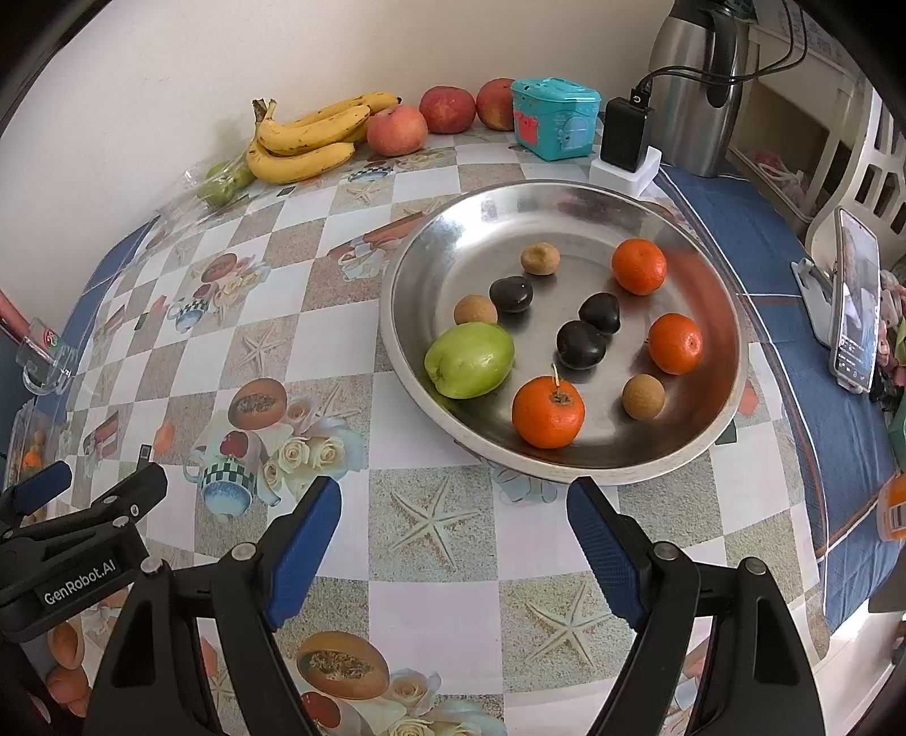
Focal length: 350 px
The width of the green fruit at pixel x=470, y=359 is 5 cm.
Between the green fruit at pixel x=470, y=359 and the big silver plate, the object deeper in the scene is the big silver plate.
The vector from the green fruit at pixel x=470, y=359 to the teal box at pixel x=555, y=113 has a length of 29 cm.
